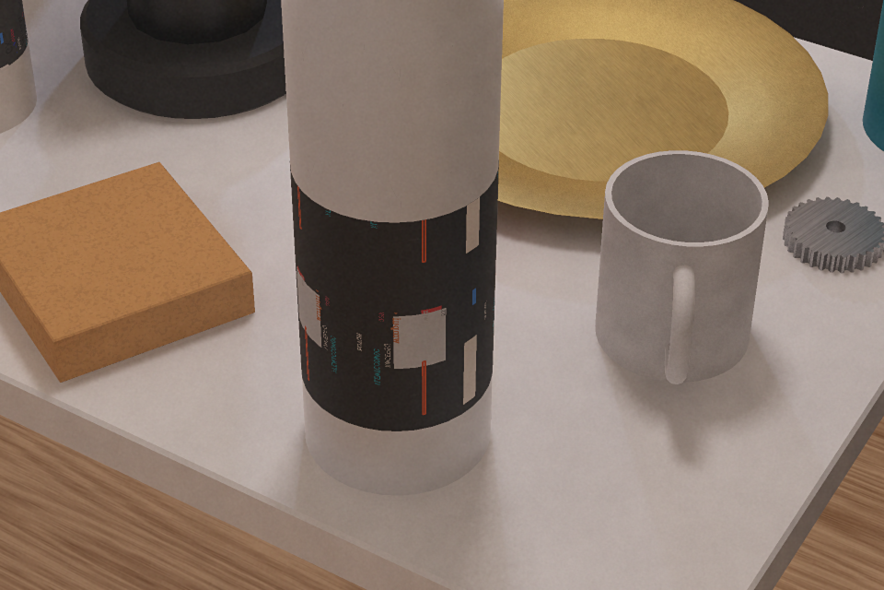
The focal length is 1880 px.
> How far is the mug at (680, 275) located from the plate at (645, 94)?
1. 48.4 cm
2. 26.8 cm
2.
> How far away from the viewer does the mug at (680, 275) sit?
1. 86.2 cm
2. 353.2 cm
3. 174.5 cm
1.
> Work out how far the gear at (834, 234) is from the camera's viewpoint.
1. 99.1 cm
2. 68.8 cm
1.
> Determine whether the plate at (645, 94) is located at a distance greater than 200 cm from the camera.
1. No
2. Yes
1.
> Taking depth into account, what's the distance between the gear at (834, 234) and the box at (117, 271)?
1. 58.6 cm
2. 37.4 cm
3. 23.9 cm
2.
> Determine whether the spot at pixel (477, 339) or the spot at pixel (548, 263) is closer to the camera.
1. the spot at pixel (477, 339)
2. the spot at pixel (548, 263)
1.
> Range to the box at (117, 271)?
1. 93.6 cm
2. 190.9 cm
3. 389.4 cm
1.
> Tell which is farther away: the spot at pixel (862, 257) or the spot at pixel (487, 147).
1. the spot at pixel (862, 257)
2. the spot at pixel (487, 147)
1.
